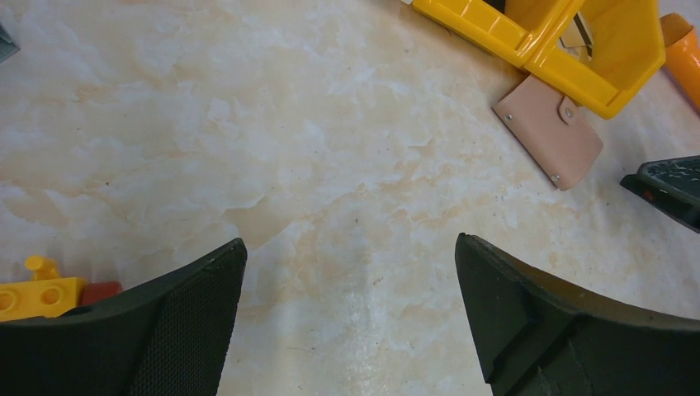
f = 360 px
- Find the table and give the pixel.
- (248,124)
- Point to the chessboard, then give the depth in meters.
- There isn't a chessboard in this view.
